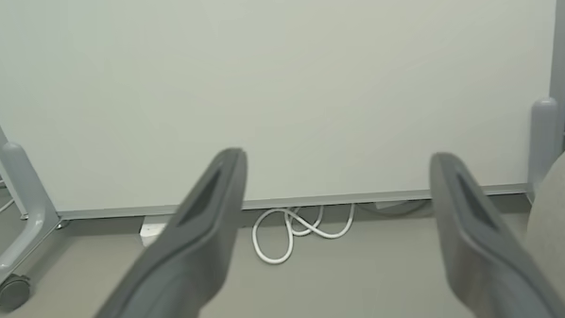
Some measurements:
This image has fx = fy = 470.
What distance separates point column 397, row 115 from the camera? The distance from the camera to point column 397, row 115 is 30.0 in.
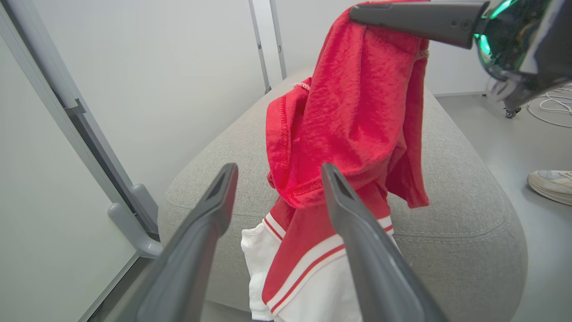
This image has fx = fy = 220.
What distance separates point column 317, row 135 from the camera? The distance from the camera to point column 317, row 135 is 6.4 in.
